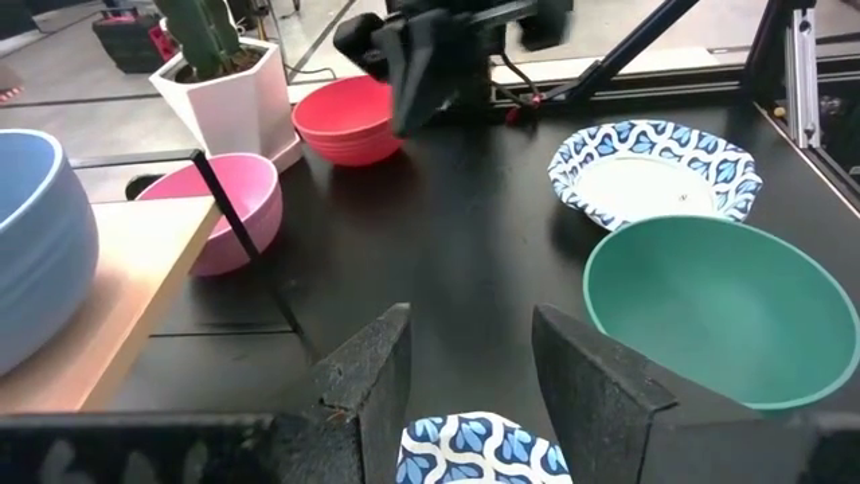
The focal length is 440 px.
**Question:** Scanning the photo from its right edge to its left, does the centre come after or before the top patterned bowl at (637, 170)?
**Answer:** After

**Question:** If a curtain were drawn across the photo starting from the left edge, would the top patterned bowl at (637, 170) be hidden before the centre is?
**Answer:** No

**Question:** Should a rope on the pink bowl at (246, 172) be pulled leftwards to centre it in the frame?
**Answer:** No

